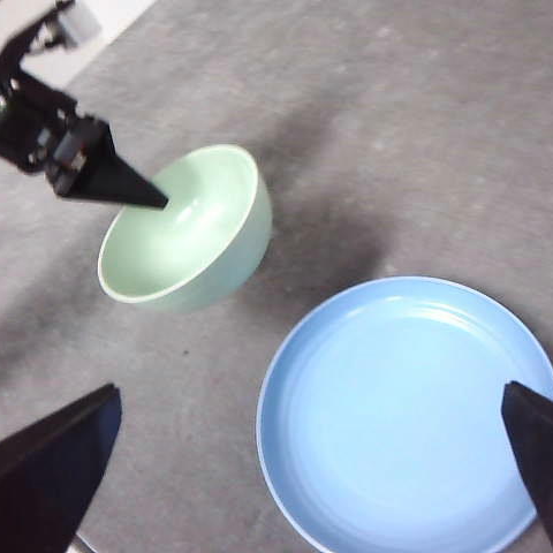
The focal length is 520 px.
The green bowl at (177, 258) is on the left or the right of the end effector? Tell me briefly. Left, judging by the image.
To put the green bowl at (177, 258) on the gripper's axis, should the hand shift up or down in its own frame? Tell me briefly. It's down.
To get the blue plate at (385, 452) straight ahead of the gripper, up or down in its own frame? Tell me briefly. It's down.
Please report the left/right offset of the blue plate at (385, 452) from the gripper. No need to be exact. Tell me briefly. It comes to 0.05 metres to the right.
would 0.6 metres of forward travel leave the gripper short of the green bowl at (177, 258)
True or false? False.
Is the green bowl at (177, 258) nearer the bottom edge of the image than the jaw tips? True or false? False.
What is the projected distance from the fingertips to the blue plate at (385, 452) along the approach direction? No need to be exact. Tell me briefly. It's 0.18 metres.
